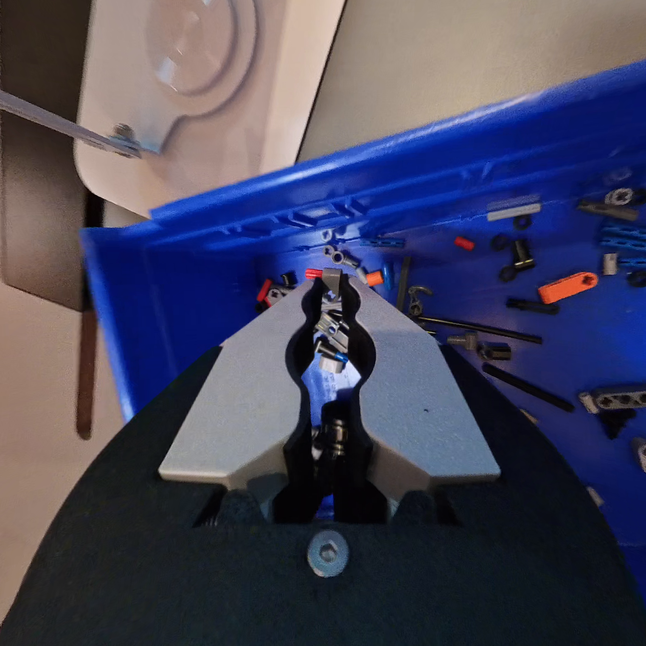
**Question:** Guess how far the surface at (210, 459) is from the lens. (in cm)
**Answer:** 6.7 cm

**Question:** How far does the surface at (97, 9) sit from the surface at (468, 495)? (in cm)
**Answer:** 33.2 cm

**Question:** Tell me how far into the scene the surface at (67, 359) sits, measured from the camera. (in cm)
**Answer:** 30.4 cm

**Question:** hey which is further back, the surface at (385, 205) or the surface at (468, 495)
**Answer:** the surface at (385, 205)

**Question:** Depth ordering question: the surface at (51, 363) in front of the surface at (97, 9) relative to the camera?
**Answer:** no

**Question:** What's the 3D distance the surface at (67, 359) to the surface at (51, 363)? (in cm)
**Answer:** 2.1 cm

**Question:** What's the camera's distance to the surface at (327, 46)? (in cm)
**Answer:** 18.2 cm

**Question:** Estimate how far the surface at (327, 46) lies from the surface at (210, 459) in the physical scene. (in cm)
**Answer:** 21.2 cm

